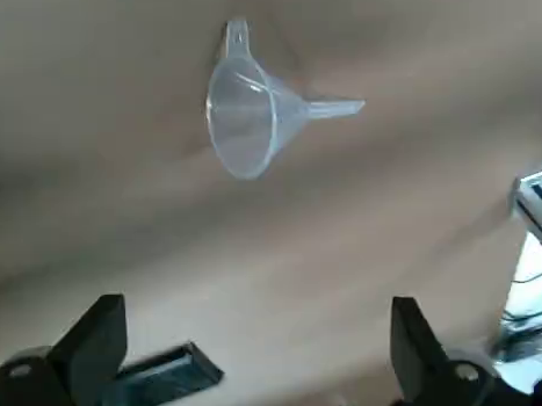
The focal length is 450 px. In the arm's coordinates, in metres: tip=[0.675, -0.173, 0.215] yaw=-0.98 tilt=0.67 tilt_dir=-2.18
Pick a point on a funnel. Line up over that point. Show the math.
Funnel: pixel (255, 115)
Where the gripper would land: (187, 25)
Offset right in the image ≈ 0.042 m
Offset up in the image ≈ -0.087 m
Image right, in the arm's axes = (cos(yaw), sin(yaw)) = (cos(-0.98), sin(-0.98)) = (0.557, -0.830)
Image up, in the arm's axes = (-sin(yaw), cos(yaw)) = (0.830, 0.557)
Move = offset right × image right + offset up × image up = 0.042 × (0.557, -0.830) + (-0.087) × (0.830, 0.557) = (-0.049, -0.083) m
Target = tip + move = (0.675, -0.173) + (-0.049, -0.083) = (0.626, -0.256) m
Length of the move = √((-0.049)² + (-0.083)²) = 0.096 m
Lined up already (within 0.02 m)? 0.096 ≥ 0.02, so no
